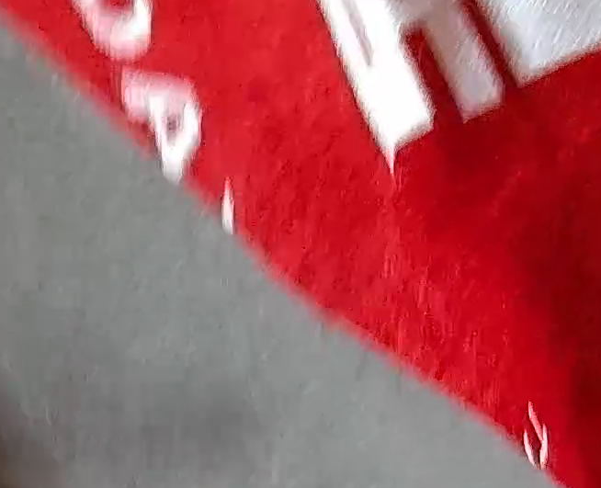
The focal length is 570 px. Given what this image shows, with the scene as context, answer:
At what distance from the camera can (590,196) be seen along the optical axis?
0.243 meters

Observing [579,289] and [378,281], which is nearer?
[378,281]

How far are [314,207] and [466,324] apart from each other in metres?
0.091

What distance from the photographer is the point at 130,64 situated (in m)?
0.128

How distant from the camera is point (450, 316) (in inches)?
8.42

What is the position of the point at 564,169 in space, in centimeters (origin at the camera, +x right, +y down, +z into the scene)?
(12.2, -3.8, 24.3)

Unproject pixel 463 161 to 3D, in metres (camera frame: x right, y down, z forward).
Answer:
(0.072, -0.038, 0.243)

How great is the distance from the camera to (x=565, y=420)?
0.909 ft

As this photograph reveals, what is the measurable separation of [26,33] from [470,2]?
186mm

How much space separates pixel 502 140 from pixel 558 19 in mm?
62

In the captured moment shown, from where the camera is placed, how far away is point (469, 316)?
0.734 ft

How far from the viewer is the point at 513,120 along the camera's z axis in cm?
24.0

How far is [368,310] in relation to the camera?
177mm

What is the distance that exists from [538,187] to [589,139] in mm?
34

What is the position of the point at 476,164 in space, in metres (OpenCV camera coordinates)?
(0.078, -0.037, 0.245)

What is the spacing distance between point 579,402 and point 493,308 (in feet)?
0.313

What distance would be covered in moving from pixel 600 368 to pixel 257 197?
22.1cm

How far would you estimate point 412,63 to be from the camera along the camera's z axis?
9.26 inches

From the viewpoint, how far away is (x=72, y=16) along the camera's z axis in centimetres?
11.7

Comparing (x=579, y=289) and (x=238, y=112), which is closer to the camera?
(x=238, y=112)
